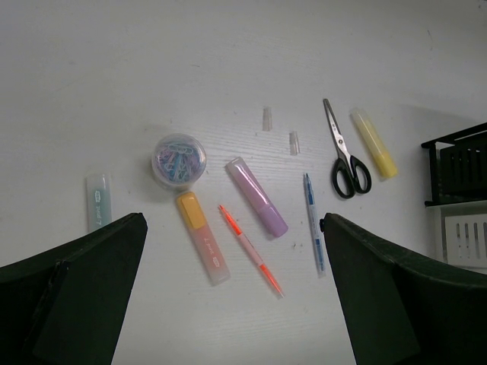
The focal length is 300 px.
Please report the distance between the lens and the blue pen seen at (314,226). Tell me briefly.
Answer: The blue pen seen at (314,226) sits 418 mm from the camera.
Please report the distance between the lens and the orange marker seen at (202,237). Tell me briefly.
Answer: The orange marker seen at (202,237) sits 359 mm from the camera.
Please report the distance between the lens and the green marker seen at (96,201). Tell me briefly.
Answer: The green marker seen at (96,201) sits 331 mm from the camera.
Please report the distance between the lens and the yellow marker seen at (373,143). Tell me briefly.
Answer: The yellow marker seen at (373,143) sits 460 mm from the camera.
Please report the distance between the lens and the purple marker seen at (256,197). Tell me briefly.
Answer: The purple marker seen at (256,197) sits 388 mm from the camera.
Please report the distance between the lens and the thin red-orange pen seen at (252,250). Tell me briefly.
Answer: The thin red-orange pen seen at (252,250) sits 383 mm from the camera.
